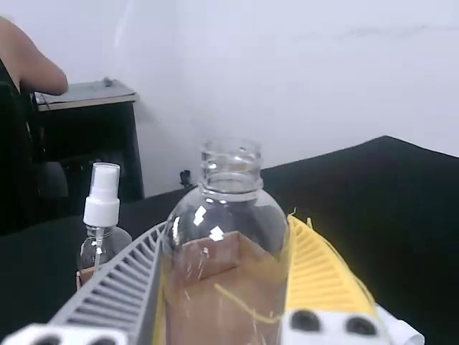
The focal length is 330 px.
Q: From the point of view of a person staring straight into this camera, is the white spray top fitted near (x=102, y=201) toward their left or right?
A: Right.
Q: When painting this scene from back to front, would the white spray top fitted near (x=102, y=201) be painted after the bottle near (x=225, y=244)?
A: No.
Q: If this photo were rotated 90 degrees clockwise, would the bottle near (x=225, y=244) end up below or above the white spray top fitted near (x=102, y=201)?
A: Below.
